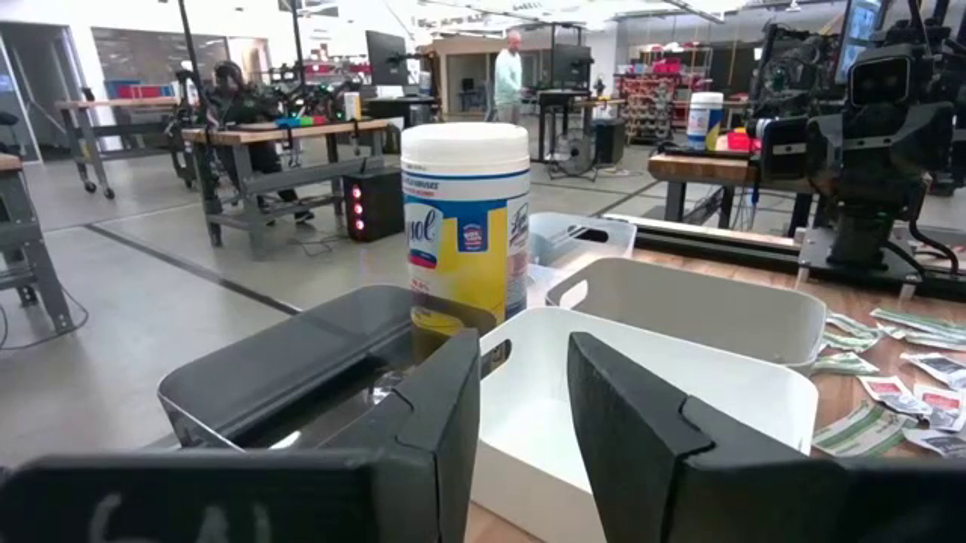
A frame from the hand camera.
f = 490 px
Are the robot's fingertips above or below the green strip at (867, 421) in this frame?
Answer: above
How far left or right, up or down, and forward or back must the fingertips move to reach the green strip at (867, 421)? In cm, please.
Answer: right: 28.0 centimeters, then down: 17.5 centimeters, then forward: 21.4 centimeters
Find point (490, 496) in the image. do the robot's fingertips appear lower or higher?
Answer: higher
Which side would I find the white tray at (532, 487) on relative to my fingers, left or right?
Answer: right
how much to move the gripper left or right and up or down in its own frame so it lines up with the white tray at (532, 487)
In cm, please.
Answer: right: 1.4 centimeters, then down: 14.2 centimeters
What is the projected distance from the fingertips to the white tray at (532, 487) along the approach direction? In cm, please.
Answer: 11.2 centimeters
